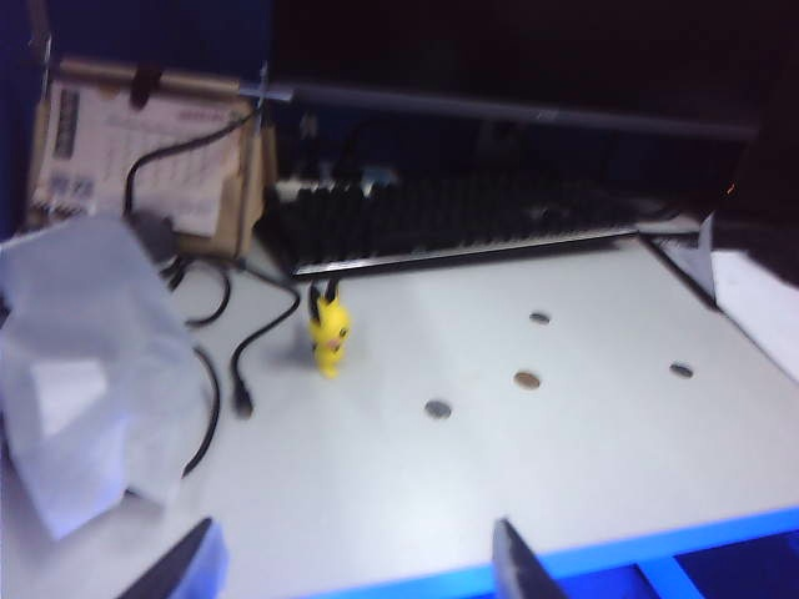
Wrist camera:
fingertip plane to the doll (cm): 26.6
camera range to the white plastic bag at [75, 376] (cm): 33.5
sideways offset of the coin from fingertips (cm): right 9.7
lateral correction for the white plastic bag: left
the doll horizontal side vs hand: left
